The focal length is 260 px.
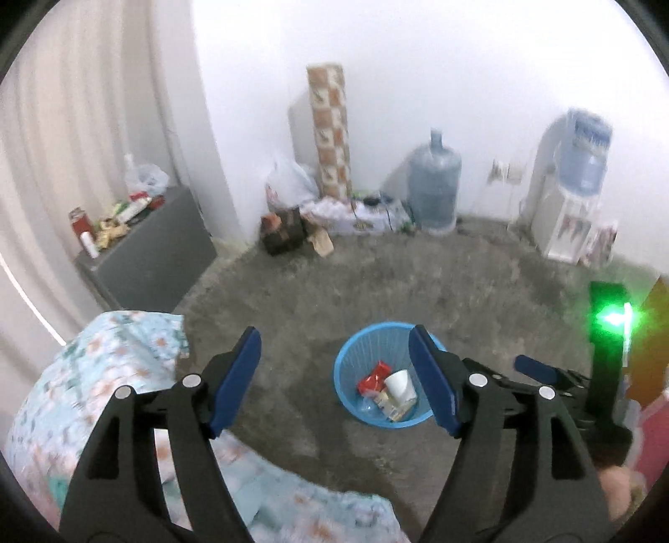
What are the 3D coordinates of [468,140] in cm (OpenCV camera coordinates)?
(65.1, -63.1, 103.2)

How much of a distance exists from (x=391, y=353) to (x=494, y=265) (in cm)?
69.4

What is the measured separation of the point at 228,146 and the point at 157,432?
3.576 feet

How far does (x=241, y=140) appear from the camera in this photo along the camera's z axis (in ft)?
3.368

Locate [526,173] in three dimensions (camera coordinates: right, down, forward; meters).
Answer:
(0.993, -0.498, 1.006)

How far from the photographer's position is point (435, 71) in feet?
2.822

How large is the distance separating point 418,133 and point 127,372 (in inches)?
53.84

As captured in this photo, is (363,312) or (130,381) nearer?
(130,381)

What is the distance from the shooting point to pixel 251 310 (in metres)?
0.940

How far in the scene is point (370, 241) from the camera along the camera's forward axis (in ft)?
3.874

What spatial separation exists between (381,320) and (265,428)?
0.513 meters

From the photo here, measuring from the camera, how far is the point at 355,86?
1.033 metres

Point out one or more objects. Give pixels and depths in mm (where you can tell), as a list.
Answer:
- white paper cup (399,382): 596 mm
- soft floral cloth (105,375)
- rough grey concrete floor (460,284): 933 mm
- red wrapper (374,373): 657 mm
- round blue mesh basket (349,354)
- water jug (435,183)

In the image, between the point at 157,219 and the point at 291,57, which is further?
the point at 291,57

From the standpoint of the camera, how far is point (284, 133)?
1.284 m

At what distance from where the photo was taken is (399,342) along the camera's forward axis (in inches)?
24.03

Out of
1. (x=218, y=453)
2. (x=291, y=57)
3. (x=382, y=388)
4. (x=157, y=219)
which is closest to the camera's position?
(x=218, y=453)

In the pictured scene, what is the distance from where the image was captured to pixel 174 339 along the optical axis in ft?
1.542
